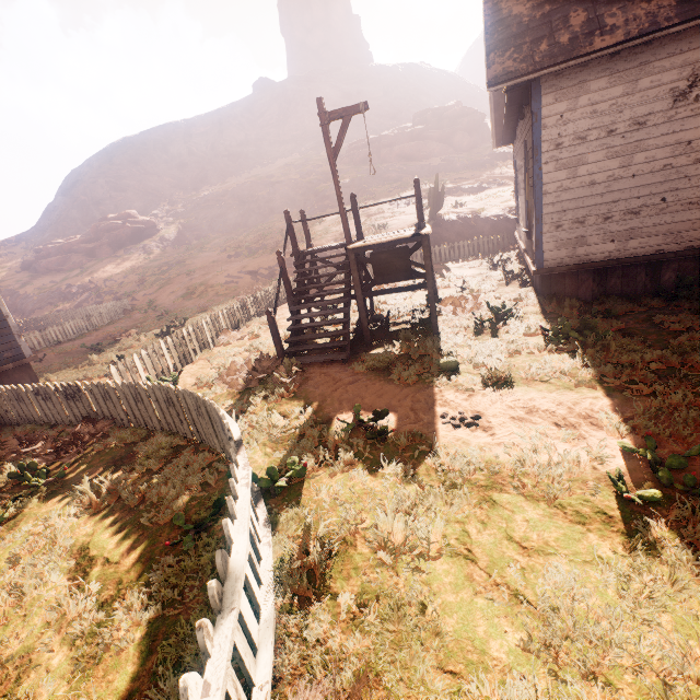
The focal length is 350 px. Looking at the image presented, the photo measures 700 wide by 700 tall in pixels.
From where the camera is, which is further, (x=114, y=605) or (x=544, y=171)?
(x=544, y=171)

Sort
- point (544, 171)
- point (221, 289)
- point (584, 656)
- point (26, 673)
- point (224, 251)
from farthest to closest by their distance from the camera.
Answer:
1. point (224, 251)
2. point (221, 289)
3. point (544, 171)
4. point (26, 673)
5. point (584, 656)

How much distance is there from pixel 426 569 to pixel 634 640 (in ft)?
4.58

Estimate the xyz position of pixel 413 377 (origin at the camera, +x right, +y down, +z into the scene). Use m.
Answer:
(1.15, 0.50, 6.29)

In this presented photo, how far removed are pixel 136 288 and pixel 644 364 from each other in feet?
119

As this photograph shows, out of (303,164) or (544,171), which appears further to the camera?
(303,164)

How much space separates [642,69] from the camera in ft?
21.9

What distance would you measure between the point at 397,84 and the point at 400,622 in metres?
79.9

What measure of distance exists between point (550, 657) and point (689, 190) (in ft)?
29.6

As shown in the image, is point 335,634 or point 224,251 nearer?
point 335,634

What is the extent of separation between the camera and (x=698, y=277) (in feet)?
25.0

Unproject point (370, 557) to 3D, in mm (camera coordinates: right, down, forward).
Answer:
(187, 1917, 3236)

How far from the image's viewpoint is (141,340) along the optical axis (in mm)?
15070

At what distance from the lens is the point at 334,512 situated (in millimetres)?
3846

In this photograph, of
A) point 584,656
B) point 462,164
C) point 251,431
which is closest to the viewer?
point 584,656

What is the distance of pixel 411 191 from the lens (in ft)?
102

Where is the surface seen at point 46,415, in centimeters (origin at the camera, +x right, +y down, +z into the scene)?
(-696, 149, 802)

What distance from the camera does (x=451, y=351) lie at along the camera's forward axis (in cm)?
691

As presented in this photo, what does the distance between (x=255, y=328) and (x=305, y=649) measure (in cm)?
1007

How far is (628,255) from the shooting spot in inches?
308

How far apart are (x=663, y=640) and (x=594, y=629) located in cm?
40

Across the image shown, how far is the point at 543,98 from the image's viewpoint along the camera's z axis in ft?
24.1

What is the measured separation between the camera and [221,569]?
2303mm
